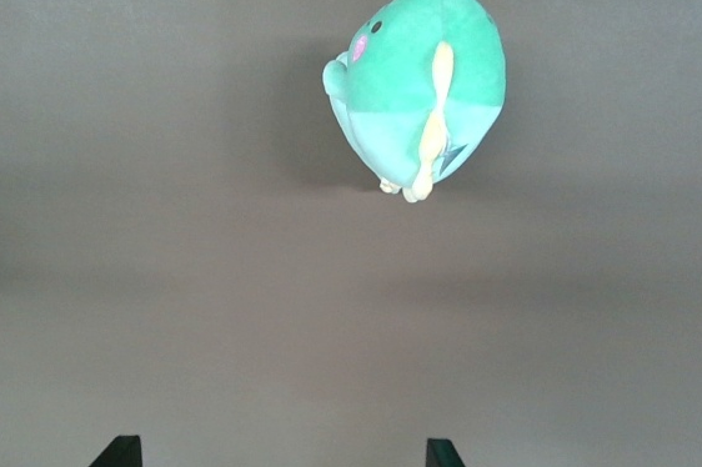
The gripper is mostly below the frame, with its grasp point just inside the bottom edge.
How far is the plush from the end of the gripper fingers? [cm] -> 22
